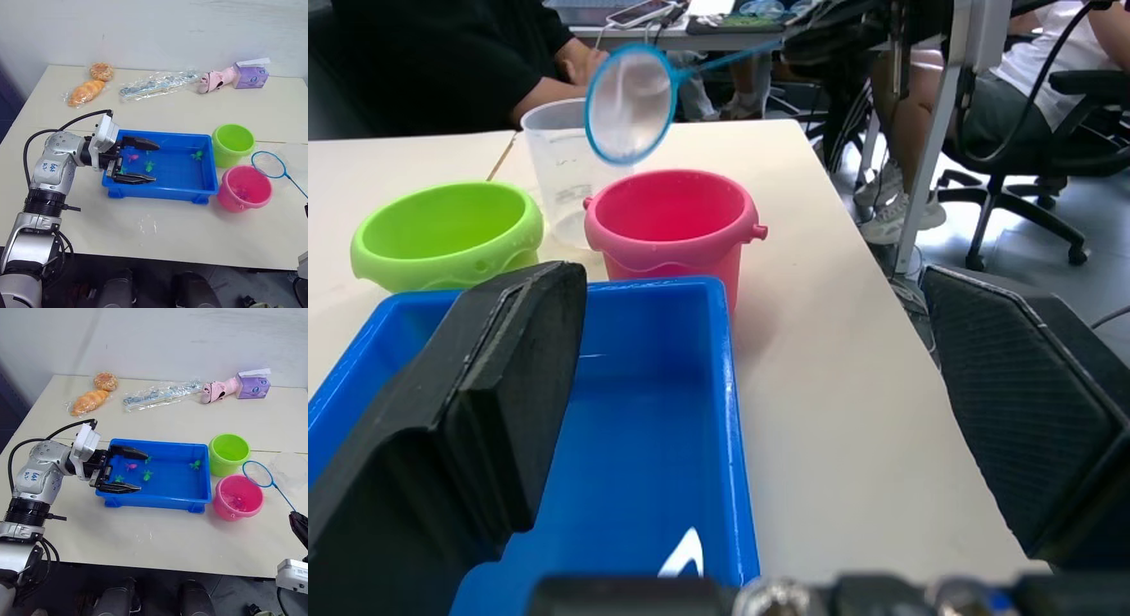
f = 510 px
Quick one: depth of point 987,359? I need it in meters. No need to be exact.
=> 0.08 meters
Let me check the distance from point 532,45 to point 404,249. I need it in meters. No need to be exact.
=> 0.84 meters
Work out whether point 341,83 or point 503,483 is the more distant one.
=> Point 341,83
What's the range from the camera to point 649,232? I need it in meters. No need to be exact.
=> 0.37 meters
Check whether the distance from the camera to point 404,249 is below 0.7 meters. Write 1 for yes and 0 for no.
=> 1
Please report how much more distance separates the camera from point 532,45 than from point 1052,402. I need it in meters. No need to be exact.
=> 0.94 meters
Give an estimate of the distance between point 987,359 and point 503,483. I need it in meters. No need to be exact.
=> 0.07 meters
